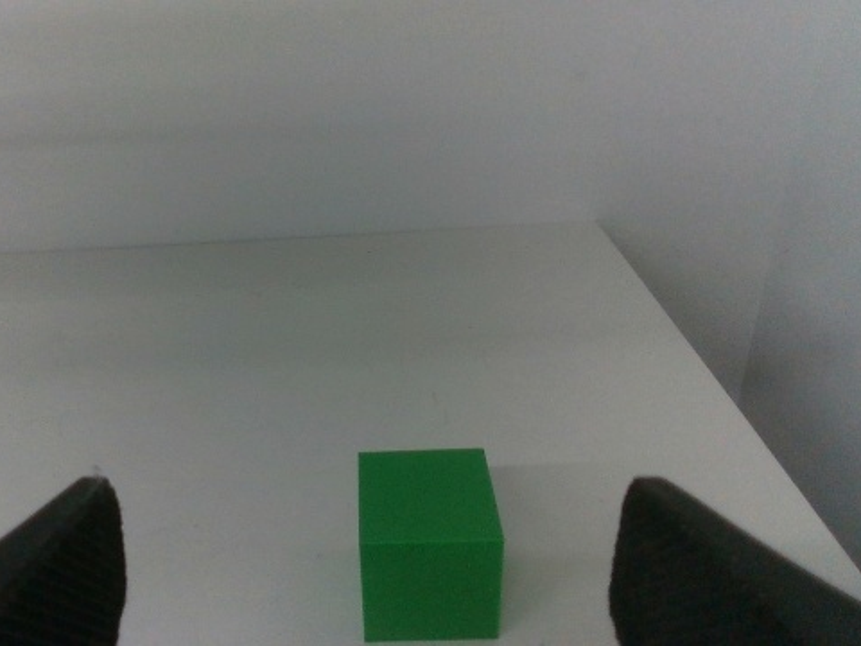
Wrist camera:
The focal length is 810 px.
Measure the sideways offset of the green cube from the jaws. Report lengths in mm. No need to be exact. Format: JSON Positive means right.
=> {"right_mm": 31}
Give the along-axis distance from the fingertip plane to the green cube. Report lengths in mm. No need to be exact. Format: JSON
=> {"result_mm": 153}
